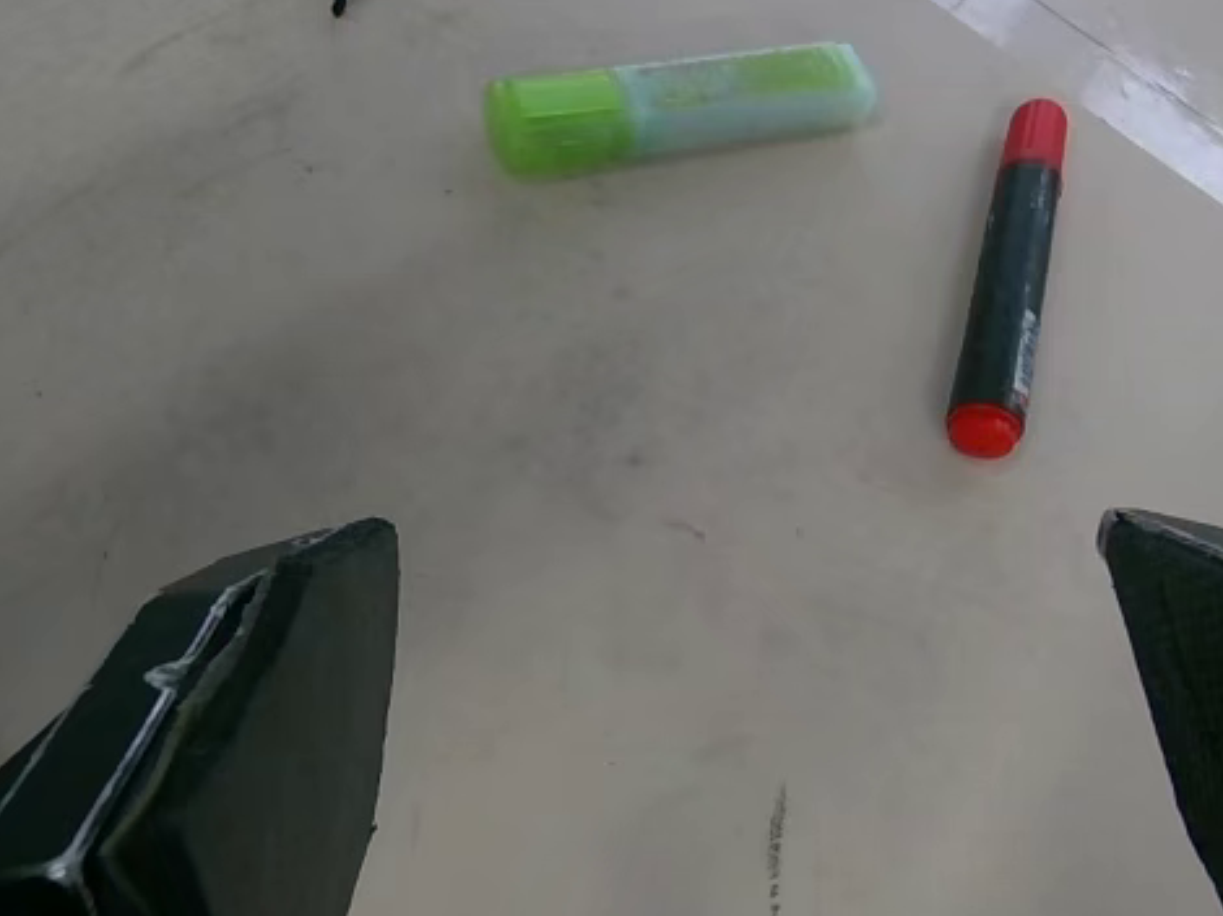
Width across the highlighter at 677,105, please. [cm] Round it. 2
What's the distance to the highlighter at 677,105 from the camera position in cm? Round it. 23
